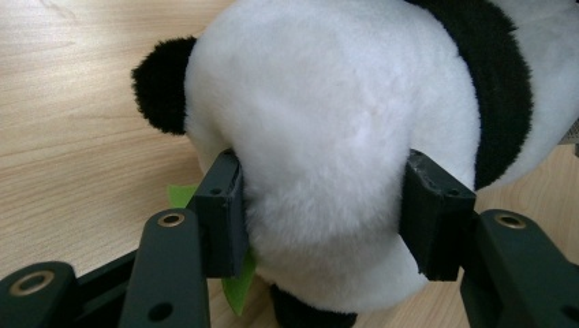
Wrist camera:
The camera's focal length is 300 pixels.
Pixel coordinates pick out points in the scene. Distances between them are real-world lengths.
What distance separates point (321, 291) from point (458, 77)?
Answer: 0.094 metres.
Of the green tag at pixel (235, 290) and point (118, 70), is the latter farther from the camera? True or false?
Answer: True.
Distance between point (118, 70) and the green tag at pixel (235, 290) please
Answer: 0.159 metres.
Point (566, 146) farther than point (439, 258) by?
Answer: 0.328 metres.
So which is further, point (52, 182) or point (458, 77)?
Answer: Point (52, 182).
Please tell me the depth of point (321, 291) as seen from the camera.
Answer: 0.108 metres.
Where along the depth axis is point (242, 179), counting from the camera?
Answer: 0.090 metres.
